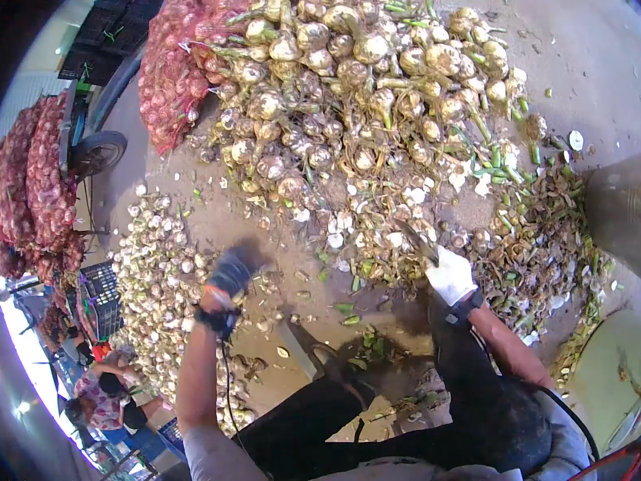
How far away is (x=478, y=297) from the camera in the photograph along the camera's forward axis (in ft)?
1.229

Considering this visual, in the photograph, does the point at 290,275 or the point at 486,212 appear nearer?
the point at 486,212

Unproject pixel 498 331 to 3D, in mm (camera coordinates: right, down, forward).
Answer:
(307, 160, 328)

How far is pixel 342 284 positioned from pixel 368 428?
1.901ft

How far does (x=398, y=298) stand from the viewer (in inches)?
23.01

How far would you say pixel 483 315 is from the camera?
35.4cm

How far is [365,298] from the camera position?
61.5 cm

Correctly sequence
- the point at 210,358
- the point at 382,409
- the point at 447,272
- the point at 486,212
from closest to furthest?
the point at 210,358 → the point at 447,272 → the point at 486,212 → the point at 382,409

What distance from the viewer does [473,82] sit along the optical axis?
0.365m

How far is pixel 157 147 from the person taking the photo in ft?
2.438

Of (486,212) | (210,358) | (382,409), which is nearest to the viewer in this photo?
(210,358)

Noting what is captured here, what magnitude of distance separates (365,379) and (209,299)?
527 millimetres

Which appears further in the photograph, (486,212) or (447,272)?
(486,212)

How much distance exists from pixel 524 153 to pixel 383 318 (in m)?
0.564

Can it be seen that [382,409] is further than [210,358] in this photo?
Yes

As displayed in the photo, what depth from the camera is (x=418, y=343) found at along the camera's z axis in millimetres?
587

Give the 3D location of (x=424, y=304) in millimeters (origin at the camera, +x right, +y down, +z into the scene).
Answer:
(258, 160, 561)

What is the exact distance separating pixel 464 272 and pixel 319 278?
368 millimetres

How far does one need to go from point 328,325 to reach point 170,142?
32.38 inches

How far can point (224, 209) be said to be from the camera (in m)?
0.748

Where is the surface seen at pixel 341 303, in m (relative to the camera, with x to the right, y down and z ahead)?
(0.055, 0.166, 0.640)

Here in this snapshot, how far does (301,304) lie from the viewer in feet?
2.267

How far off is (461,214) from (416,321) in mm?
295
